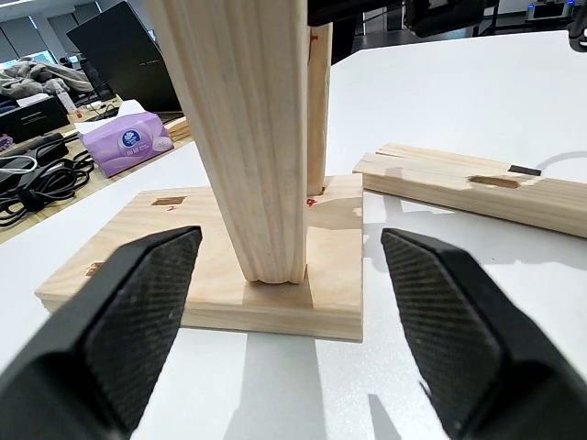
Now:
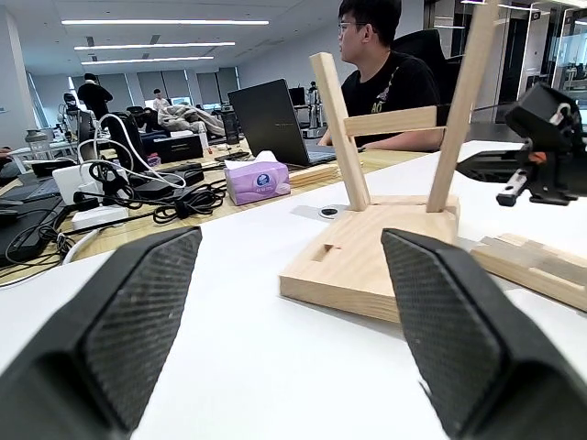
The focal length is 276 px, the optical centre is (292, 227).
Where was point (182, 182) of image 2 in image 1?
[33, 164]
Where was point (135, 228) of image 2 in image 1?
out of view
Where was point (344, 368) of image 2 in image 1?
[227, 357]
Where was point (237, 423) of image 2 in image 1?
out of view
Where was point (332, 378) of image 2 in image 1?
[213, 375]
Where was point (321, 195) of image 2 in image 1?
hidden
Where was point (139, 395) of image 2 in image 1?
on the gripper
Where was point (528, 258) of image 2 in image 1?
[412, 171]
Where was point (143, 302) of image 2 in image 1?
on the gripper
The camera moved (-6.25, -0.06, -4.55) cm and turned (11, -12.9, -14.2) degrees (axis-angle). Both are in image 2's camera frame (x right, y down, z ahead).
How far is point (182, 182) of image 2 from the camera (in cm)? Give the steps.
In image 1: (33, 164)
Lens distortion: small
With the camera's turn undone = (33, 164) rotated by (-11, 12.9, 14.2) degrees = (150, 180)
Parallax in x = 150 - 182 = -32 px
Pixels from centre = 150 - 292 = -142 px
Depth = (focal length · move right - pixels from centre · move ahead) / parallax = (276 · (-6.25) - (-142) · (-4.55)) / (-32) = (-1725 - 646.1) / (-32) = -2371.1 / (-32) = 74.1 cm
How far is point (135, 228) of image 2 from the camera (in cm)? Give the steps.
In image 1: out of view, so can't triangulate
Depth ≈ 52.6 cm
